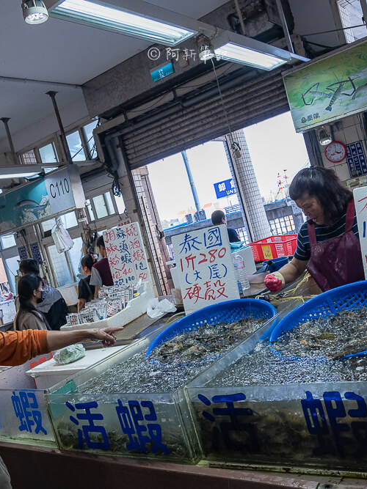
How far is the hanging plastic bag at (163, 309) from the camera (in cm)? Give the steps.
Edges: (147, 308), (176, 308)
Actual span ≈ 20.4 cm
Apparent span = 176 - 147 = 29 px
Focal length ≈ 480 px
Depth = focal length * actual span / apparent span = 480 * 20.4 / 29 = 337.7 cm
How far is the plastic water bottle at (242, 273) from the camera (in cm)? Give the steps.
Edges: (236, 253), (246, 294)
Actual span ≈ 28.5 cm
Apparent span = sqrt((246 - 236)^2 + (294 - 253)^2) = 42 px
Depth = focal length * actual span / apparent span = 480 * 28.5 / 42 = 325.7 cm
